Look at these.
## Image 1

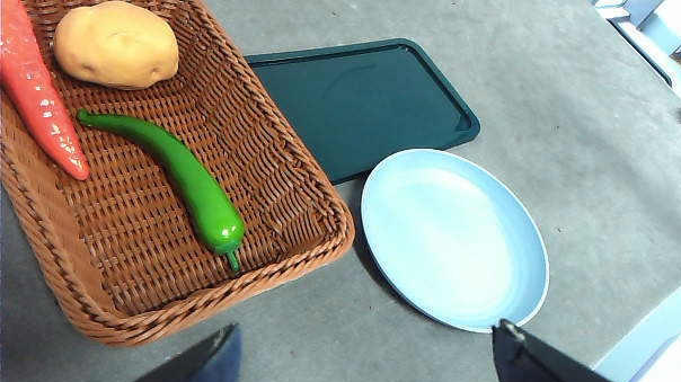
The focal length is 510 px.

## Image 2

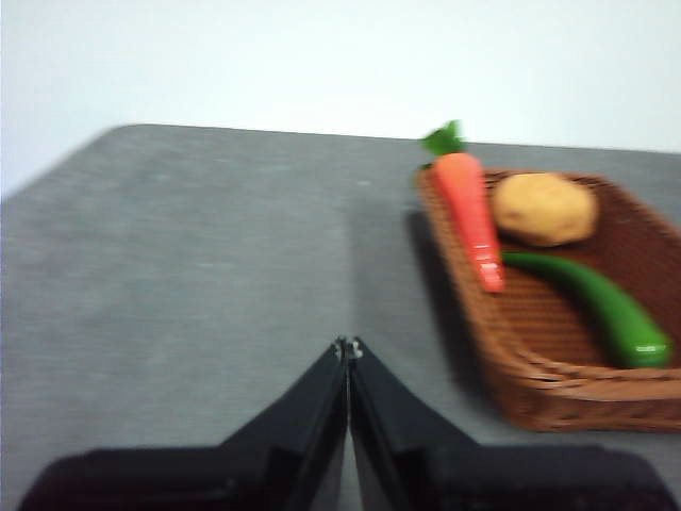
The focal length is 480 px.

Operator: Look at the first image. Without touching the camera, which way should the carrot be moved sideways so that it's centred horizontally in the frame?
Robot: right
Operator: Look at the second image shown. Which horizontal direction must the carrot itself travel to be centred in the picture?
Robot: left
